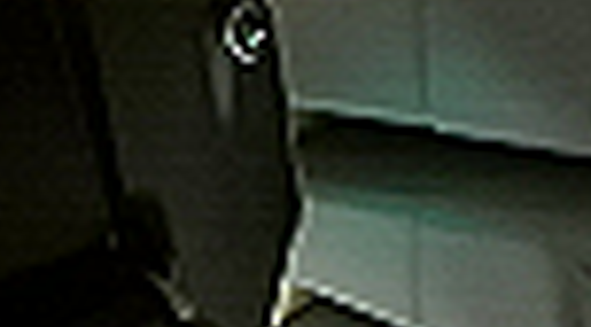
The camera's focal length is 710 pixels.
Report the depth value at pixel (229,237). Roughly is fine. Tell me briefly. Answer: In camera coordinates, pixel (229,237) has a depth of 71 centimeters.
Out of pixel (136,167) and pixel (524,11), which is closer in? Tell me briefly. Answer: From the camera's viewpoint, the closer of pixel (136,167) and pixel (524,11) is pixel (136,167).
Of pixel (66,268) and pixel (369,3), which lies nearer to the camera? Tell me briefly. Answer: Between pixel (66,268) and pixel (369,3), the one more in the foreground is pixel (66,268).
Pixel (66,268) from pixel (369,3), distance? Roughly is fine. Tell me briefly. Answer: Measured point to point, pixel (66,268) and pixel (369,3) are 51 centimeters apart.
Give me the direct distance from pixel (493,42) to pixel (136,167). Roughly is fine. Tell me briefly. Answer: distance from pixel (493,42) to pixel (136,167) is roughly 42 centimeters
What's the camera's distance to pixel (493,42)? Roughly is fine. Tell me briefly. Answer: The distance between the lens and pixel (493,42) is 81 centimeters.
Find the real distance, not the image one, between pixel (524,11) and pixel (58,136). Roughly is fine. Tell me briefly. Answer: Pixel (524,11) and pixel (58,136) are 49 centimeters apart.
